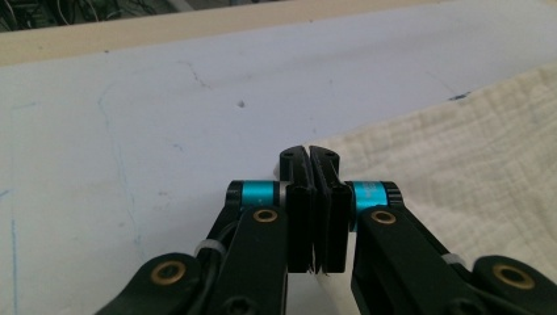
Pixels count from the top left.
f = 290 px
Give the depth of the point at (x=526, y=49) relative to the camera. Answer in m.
0.337 meters
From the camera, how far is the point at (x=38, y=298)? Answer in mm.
125 millimeters
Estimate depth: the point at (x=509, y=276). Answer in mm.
56 millimeters
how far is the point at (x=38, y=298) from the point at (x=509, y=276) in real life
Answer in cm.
17.1 centimeters
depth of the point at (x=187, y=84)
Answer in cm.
22.1 centimeters
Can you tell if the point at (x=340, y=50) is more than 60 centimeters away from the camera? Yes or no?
no
